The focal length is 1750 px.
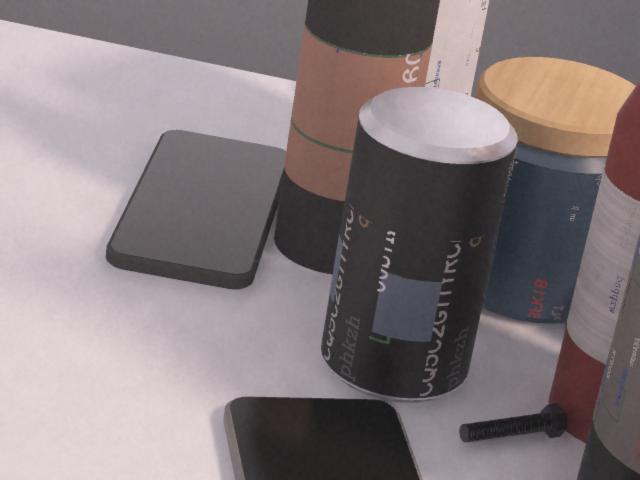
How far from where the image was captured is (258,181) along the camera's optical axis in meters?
0.90

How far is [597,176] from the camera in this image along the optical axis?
78.6cm

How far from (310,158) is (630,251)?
18.0 cm

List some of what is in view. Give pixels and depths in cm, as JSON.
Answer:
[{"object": "bolt", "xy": [517, 425], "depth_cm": 73.3}]

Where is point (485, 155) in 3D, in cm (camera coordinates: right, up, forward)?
(6.6, 3.4, 69.8)

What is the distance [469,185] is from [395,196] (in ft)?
0.10

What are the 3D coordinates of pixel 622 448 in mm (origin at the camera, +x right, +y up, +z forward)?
(114, -79, 662)

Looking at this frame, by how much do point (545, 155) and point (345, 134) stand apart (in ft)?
0.30

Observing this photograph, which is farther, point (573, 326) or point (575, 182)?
point (575, 182)

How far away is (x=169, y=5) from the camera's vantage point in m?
3.17

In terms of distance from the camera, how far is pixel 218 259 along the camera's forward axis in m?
0.82

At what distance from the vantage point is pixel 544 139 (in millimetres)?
782

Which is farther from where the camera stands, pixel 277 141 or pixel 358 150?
pixel 277 141

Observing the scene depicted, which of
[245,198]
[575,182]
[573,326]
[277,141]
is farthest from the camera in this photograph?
[277,141]

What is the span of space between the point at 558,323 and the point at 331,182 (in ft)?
0.42

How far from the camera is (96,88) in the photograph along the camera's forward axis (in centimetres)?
99.1

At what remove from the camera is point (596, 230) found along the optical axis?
71.6 cm

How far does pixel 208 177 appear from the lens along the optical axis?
89.5 cm
